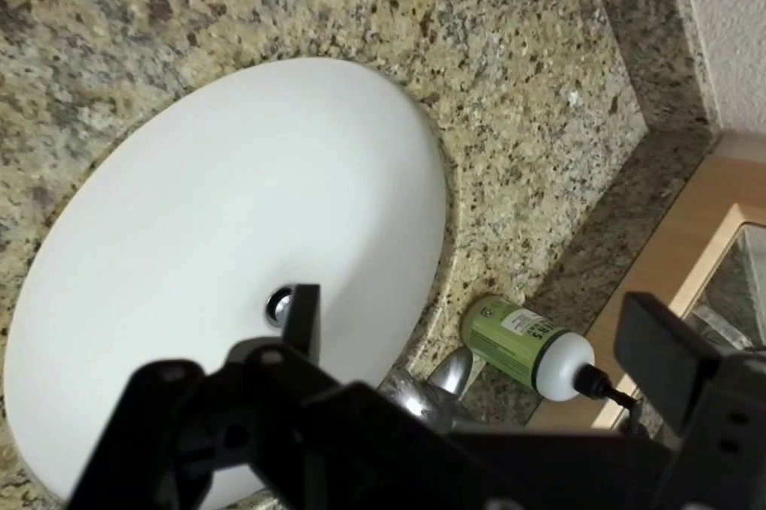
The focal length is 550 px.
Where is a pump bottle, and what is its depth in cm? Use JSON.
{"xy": [512, 345], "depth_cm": 54.1}
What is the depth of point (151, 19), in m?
0.328
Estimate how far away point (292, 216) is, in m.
0.448
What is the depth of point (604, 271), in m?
0.617
